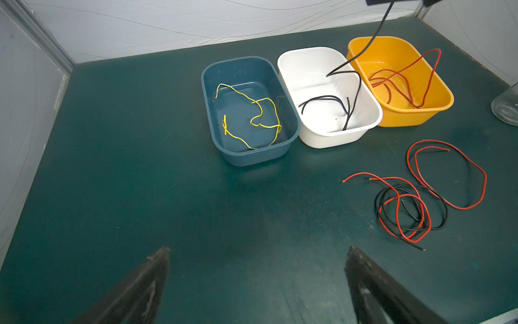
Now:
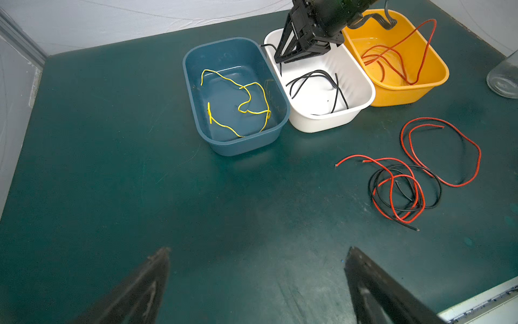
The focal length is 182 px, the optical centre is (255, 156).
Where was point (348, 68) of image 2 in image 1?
[355, 89]
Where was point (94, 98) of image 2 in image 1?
[115, 105]
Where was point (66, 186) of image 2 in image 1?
[84, 186]
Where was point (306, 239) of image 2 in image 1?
[312, 252]
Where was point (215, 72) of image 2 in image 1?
[229, 86]
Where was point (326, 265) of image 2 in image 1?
[332, 279]
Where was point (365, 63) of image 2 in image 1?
[372, 85]
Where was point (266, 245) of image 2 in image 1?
[273, 256]
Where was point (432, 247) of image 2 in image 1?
[438, 269]
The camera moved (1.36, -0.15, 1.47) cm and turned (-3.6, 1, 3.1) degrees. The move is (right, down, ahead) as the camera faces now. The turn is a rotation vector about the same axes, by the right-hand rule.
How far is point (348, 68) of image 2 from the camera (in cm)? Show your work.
In image 1: (355, 89)
Lens distortion: small, but non-square pixels can throw off triangulation
Estimated depth ≈ 38.2 cm
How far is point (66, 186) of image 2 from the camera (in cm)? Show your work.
In image 1: (84, 186)
Lens distortion: small
Without the rotation = (84, 186) rotated by (3.6, -1, -3.1) degrees = (81, 184)
Shift in x = 81 − 66 = 15 px
Pixels from centre = 81 − 255 = -174 px
Depth = (focal length × move right − pixels from centre × move ahead) / shift = (182 × 1.36 − (-174) × 1.47) / 15 = (247.52 − (-255.78)) / 15 = 503.3 / 15 = 33.6 cm
